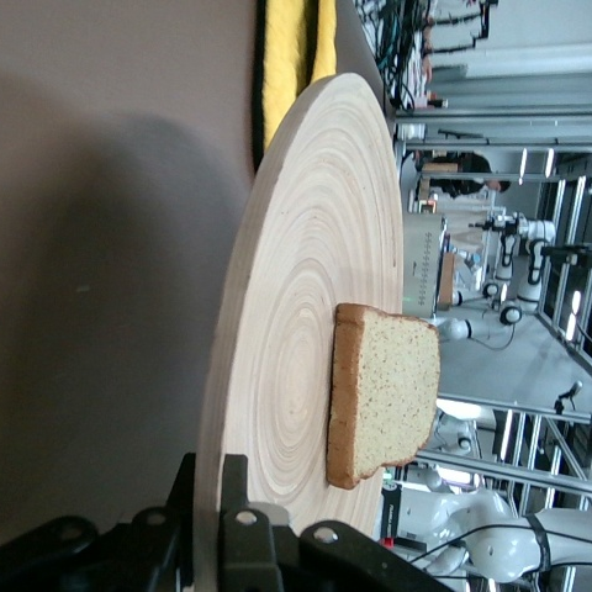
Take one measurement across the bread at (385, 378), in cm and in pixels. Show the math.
True size ≈ 10.1 cm
Endpoints: (380, 466), (389, 314)
Size in pixels = √((389 − 380)² + (466 − 314)²) = 152 px
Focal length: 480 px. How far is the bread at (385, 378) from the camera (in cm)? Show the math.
Depth = focal length × true size ÷ size in pixels = 480 × 10.1 ÷ 152 = 31.9 cm
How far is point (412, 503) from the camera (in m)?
1.049
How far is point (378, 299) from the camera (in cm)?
34.4
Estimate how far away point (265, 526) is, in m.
0.114
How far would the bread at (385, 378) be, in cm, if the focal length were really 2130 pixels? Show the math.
Depth = focal length × true size ÷ size in pixels = 2130 × 10.1 ÷ 152 = 141.5 cm
